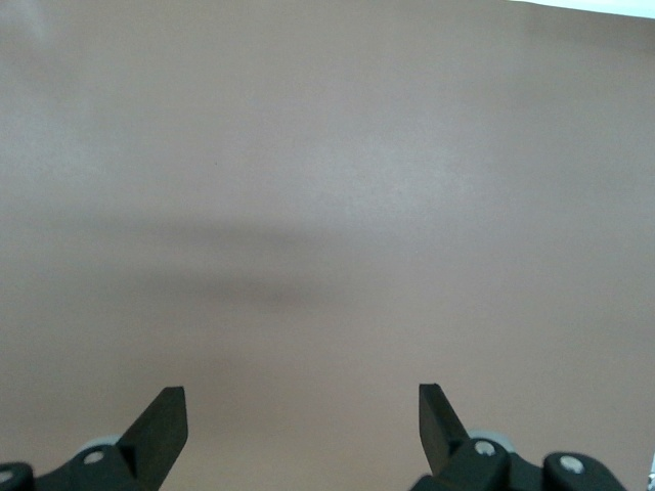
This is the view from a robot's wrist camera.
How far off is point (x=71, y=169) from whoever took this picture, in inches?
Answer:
about 24 in
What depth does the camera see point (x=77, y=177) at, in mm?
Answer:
about 599 mm
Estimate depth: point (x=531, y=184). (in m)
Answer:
about 0.61 m
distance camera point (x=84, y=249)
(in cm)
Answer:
about 61 cm
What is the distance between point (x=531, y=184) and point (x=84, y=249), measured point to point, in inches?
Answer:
about 28 in
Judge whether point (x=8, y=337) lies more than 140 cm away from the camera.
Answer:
no
